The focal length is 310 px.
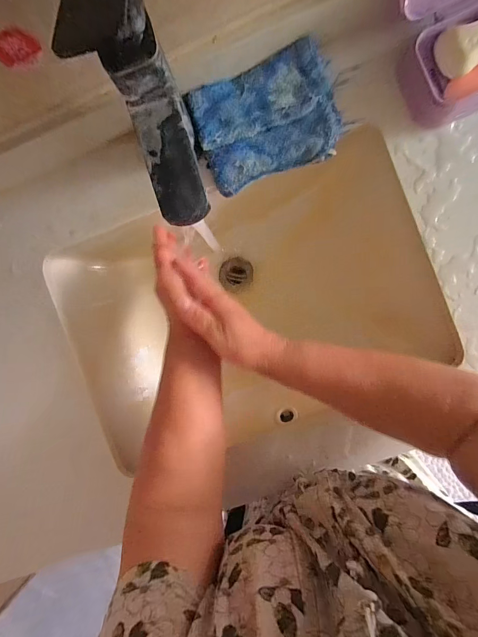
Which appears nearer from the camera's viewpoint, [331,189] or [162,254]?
[162,254]

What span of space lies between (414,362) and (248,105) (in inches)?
12.50

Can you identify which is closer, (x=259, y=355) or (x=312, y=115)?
(x=259, y=355)

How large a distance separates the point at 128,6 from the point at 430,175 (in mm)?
317

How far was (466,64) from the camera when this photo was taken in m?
0.31

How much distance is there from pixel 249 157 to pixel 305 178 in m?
0.12

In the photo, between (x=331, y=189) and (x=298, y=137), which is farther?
(x=331, y=189)

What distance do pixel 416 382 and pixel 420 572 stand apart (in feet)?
0.44

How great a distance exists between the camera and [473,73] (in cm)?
31.6

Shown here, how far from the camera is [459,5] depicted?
0.30 m

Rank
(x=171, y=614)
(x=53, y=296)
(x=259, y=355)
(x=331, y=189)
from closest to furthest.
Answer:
(x=171, y=614)
(x=259, y=355)
(x=53, y=296)
(x=331, y=189)

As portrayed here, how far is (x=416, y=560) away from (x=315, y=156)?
14.53 inches

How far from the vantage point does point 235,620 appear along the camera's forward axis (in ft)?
0.61

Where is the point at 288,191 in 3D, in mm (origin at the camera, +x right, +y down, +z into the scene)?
(72, -186, 453)

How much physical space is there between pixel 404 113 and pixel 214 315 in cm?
30.1

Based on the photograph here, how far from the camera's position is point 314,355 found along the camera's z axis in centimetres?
29.4

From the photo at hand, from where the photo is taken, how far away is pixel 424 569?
177 millimetres

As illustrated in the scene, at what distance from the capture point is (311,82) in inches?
13.24

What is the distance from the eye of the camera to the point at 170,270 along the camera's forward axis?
1.111 feet

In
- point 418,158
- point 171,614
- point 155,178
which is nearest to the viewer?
point 171,614

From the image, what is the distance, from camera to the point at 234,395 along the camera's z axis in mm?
463

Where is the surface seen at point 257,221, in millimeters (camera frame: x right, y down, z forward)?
(28, -151, 483)

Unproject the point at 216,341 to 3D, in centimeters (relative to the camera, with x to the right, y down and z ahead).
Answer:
(-2.1, 2.2, 29.5)
